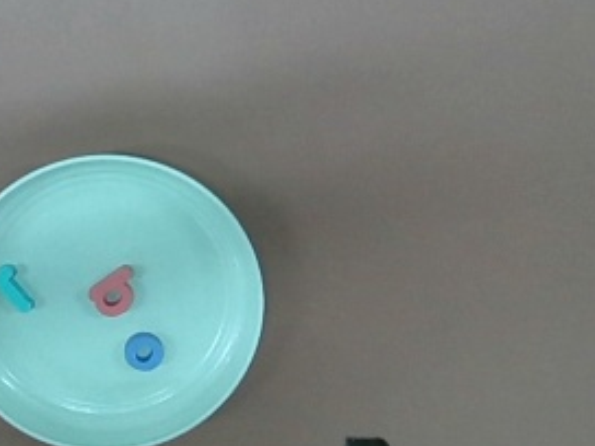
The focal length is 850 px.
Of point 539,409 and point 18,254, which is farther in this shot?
point 539,409

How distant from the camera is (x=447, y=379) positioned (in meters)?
0.619

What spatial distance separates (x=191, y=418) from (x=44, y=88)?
0.766ft

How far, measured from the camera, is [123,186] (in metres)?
0.525

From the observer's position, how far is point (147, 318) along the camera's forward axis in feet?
1.821

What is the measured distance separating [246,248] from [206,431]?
0.464 feet

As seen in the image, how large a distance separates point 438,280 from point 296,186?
0.118 m

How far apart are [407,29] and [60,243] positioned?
259 mm

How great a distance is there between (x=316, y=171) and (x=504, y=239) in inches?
5.41

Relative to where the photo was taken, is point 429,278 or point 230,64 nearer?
point 230,64

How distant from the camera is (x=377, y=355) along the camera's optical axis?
603 mm

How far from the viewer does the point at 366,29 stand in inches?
21.28

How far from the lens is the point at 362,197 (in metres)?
0.570

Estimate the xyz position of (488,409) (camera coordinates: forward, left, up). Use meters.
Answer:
(0.633, -0.129, -0.127)

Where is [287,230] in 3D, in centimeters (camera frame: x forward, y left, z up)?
(56.5, 0.8, -0.4)

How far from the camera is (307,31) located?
1.747 ft

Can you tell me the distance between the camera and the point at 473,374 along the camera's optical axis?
2.043 feet

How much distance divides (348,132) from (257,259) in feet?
0.334

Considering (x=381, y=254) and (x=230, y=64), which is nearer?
(x=230, y=64)

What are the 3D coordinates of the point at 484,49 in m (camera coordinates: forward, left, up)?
(0.561, -0.118, 0.112)

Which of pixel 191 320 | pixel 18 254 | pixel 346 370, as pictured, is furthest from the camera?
pixel 346 370

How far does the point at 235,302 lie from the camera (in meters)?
0.558

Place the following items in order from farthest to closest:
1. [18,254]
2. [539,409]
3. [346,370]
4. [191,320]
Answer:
[539,409], [346,370], [191,320], [18,254]
